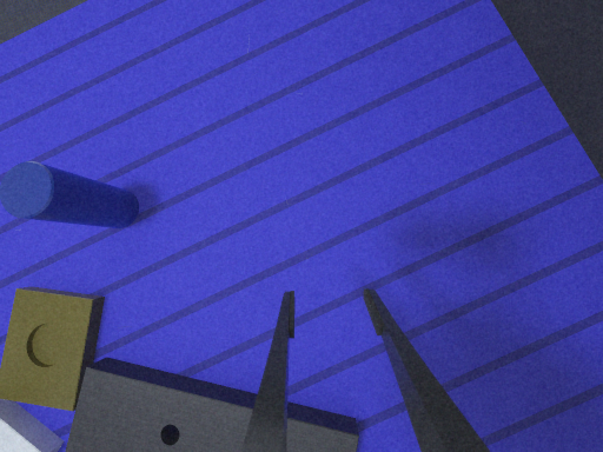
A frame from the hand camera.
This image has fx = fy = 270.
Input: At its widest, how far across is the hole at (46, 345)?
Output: approx. 3 centimetres
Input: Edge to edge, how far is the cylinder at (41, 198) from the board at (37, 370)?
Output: approx. 5 centimetres
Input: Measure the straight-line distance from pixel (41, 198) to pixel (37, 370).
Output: approx. 13 centimetres
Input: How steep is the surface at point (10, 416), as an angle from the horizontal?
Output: approx. 89 deg
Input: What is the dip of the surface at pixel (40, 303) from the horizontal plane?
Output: approx. 0 deg
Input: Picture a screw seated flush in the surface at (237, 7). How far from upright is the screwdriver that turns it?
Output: approx. 0 deg
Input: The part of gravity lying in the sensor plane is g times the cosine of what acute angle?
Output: approx. 84 deg
